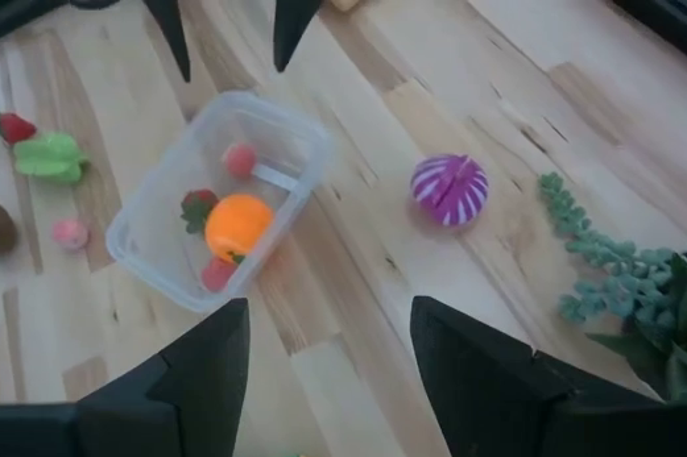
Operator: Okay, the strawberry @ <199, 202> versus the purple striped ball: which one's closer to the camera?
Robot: The purple striped ball
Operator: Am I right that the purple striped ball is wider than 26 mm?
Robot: Yes
